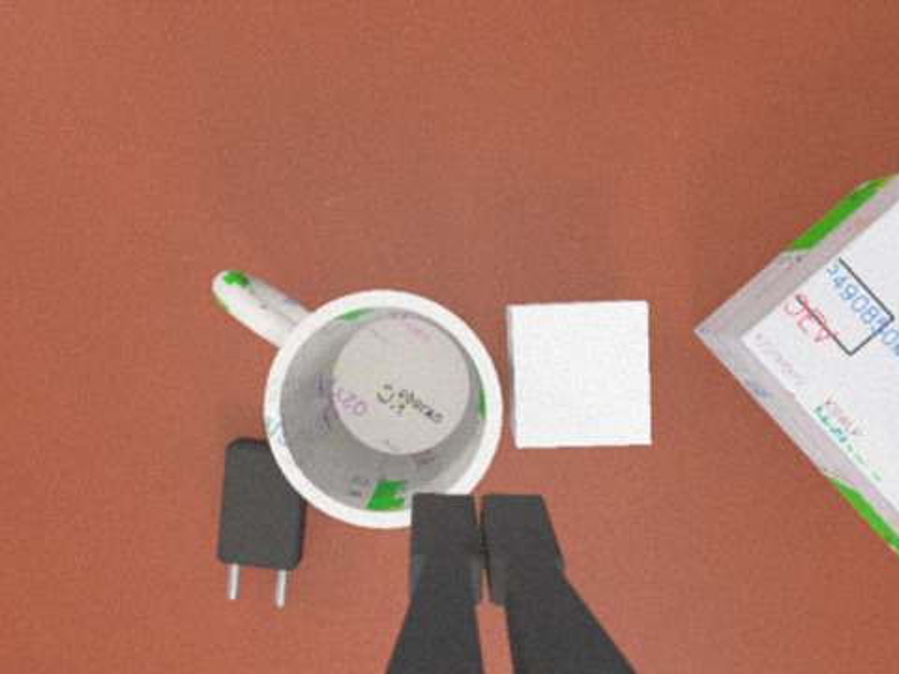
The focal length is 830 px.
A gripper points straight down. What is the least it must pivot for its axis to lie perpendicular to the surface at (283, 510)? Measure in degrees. approx. 0°
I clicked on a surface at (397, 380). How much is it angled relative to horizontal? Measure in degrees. approx. 0°
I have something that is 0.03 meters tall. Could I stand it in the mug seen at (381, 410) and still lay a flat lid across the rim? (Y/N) Y
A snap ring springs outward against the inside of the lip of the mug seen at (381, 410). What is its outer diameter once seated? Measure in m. approx. 0.06 meters
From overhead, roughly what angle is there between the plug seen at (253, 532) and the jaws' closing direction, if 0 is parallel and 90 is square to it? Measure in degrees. approx. 85°
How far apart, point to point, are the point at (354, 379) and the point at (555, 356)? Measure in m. approx. 0.08 meters
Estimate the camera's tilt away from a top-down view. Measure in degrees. approx. 3°
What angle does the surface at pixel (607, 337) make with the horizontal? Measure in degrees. approx. 0°
